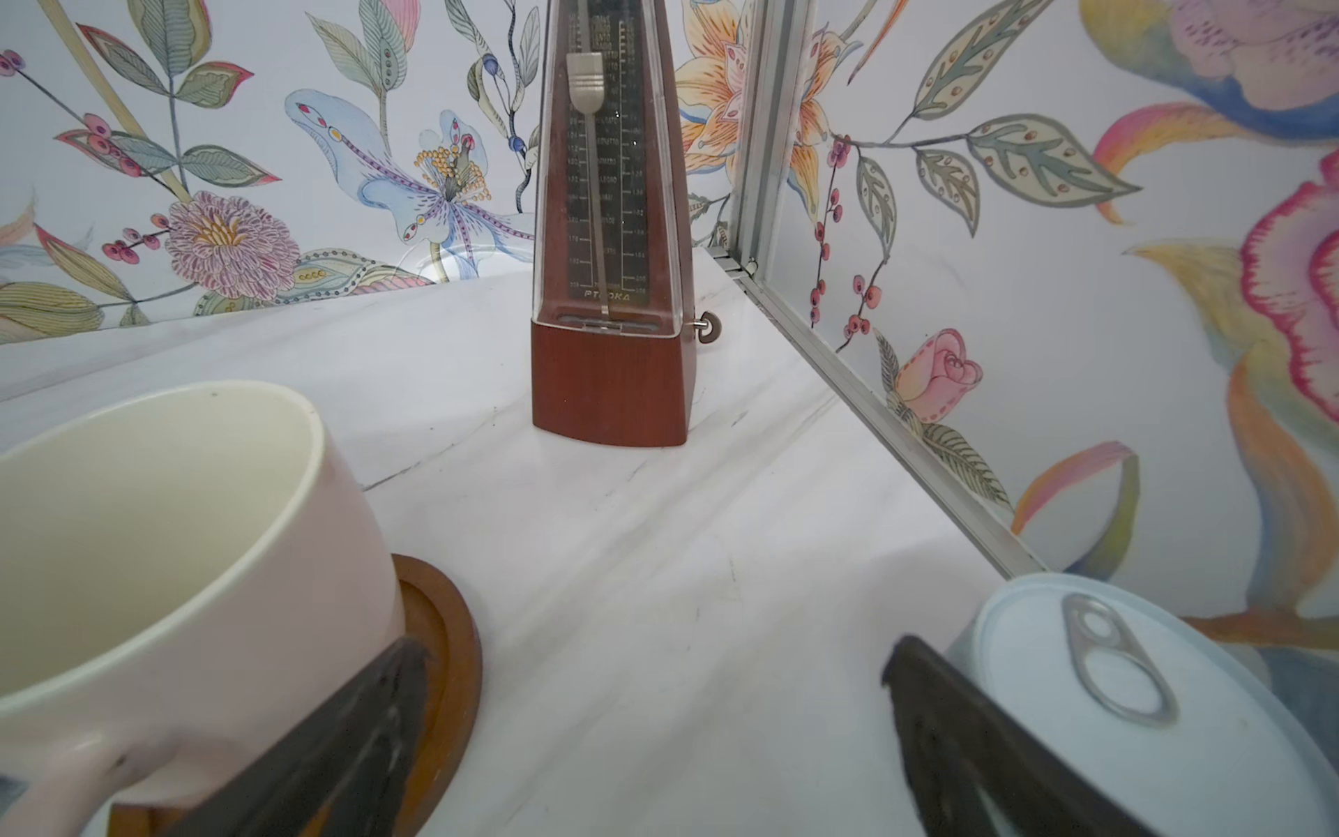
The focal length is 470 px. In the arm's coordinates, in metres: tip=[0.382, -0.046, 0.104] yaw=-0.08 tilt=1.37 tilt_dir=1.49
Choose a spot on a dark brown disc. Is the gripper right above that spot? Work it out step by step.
Dark brown disc: at (452, 653)
Spot straight below the gripper: (645, 801)
Error right in the picture ≈ -0.072 m
Error up in the picture ≈ 0.039 m
Picture right, in the arm's axes = (cos(yaw), sin(yaw)) = (cos(-0.08), sin(-0.08)) = (0.997, -0.080)
Picture up, in the arm's axes = (-sin(yaw), cos(yaw)) = (0.080, 0.997)
Move = error right * picture right + error up * picture up = -0.072 * (0.997, -0.080) + 0.039 * (0.080, 0.997) = (-0.069, 0.045) m
Goal = tip + move = (0.382, -0.046) + (-0.069, 0.045) = (0.313, -0.001) m
Distance to move = sqrt((-0.069)^2 + 0.045^2) = 0.082 m
Lined up (within 0.02 m)? 0.082 >= 0.02, so no
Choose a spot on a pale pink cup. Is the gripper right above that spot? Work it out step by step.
Pale pink cup: at (166, 536)
Spot straight below the gripper: (645, 801)
Error right in the picture ≈ -0.143 m
Error up in the picture ≈ 0.044 m
Picture right, in the arm's axes = (cos(yaw), sin(yaw)) = (cos(-0.08), sin(-0.08)) = (0.997, -0.080)
Picture up, in the arm's axes = (-sin(yaw), cos(yaw)) = (0.080, 0.997)
Move = error right * picture right + error up * picture up = -0.143 * (0.997, -0.080) + 0.044 * (0.080, 0.997) = (-0.139, 0.055) m
Goal = tip + move = (0.382, -0.046) + (-0.139, 0.055) = (0.243, 0.009) m
Distance to move = sqrt((-0.139)^2 + 0.055^2) = 0.149 m
Lined up (within 0.02 m)? 0.149 >= 0.02, so no
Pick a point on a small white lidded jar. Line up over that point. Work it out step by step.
Small white lidded jar: at (1130, 696)
Spot straight below the gripper: (645, 801)
Error right in the picture ≈ 0.126 m
Error up in the picture ≈ 0.005 m
Picture right, in the arm's axes = (cos(yaw), sin(yaw)) = (cos(-0.08), sin(-0.08)) = (0.997, -0.080)
Picture up, in the arm's axes = (-sin(yaw), cos(yaw)) = (0.080, 0.997)
Move = error right * picture right + error up * picture up = 0.126 * (0.997, -0.080) + 0.005 * (0.080, 0.997) = (0.126, -0.005) m
Goal = tip + move = (0.382, -0.046) + (0.126, -0.005) = (0.508, -0.051) m
Distance to move = sqrt(0.126^2 + (-0.005)^2) = 0.126 m
Lined up to begin with (within 0.02 m)? 0.126 >= 0.02, so no
